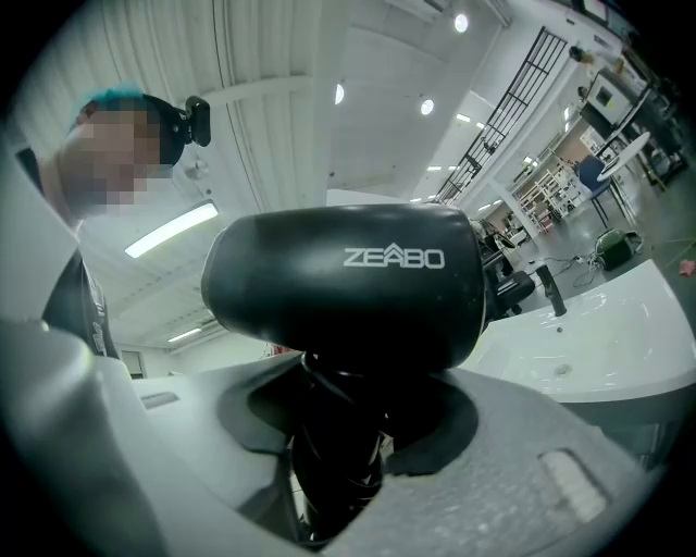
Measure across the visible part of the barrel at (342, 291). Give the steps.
Real span ≈ 7.5 cm
Edge pixels: (339, 356), (346, 206)
Span in the image = √((346 - 339)² + (356 - 206)²) = 150 px
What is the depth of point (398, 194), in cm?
646.0
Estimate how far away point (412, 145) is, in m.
4.425
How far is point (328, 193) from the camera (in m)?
3.241
